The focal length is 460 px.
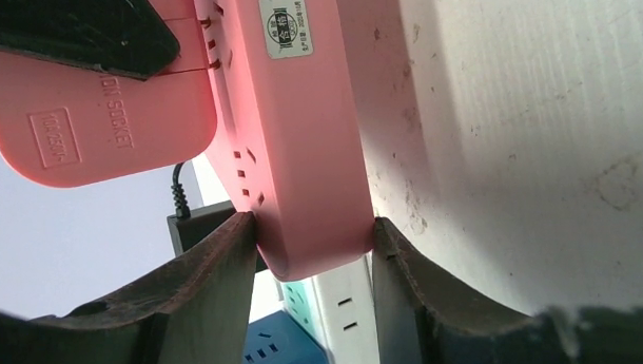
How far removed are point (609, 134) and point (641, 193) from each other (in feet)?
0.046

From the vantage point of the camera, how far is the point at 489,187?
5.28 inches

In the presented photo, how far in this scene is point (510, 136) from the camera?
4.78 inches

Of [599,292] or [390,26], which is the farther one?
[390,26]

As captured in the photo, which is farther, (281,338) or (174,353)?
(281,338)

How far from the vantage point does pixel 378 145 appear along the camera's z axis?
0.600ft

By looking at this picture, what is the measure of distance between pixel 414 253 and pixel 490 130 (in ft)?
0.150

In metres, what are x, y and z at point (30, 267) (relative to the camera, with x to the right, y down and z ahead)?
(-0.348, 0.102, 0.549)

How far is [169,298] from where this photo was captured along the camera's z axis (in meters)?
0.081

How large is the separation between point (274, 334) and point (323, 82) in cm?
15.0

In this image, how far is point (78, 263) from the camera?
573mm

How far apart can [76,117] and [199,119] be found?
31 mm

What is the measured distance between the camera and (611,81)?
0.093 m

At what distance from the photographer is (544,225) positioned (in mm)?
119

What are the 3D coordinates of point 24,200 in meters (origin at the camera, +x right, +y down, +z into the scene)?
(-0.354, 0.023, 0.546)

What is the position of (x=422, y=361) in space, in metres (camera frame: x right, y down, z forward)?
(0.014, 0.025, 0.063)

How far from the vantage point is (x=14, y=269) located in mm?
542

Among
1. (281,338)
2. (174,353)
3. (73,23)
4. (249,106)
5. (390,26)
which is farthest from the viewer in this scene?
(281,338)

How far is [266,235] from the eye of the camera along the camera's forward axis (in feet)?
0.454

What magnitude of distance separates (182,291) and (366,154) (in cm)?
12.3

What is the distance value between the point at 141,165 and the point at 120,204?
517 millimetres

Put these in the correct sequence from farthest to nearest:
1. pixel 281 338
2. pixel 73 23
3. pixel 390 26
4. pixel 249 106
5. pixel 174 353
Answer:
pixel 281 338 > pixel 390 26 > pixel 249 106 > pixel 73 23 > pixel 174 353

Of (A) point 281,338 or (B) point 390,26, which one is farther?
(A) point 281,338
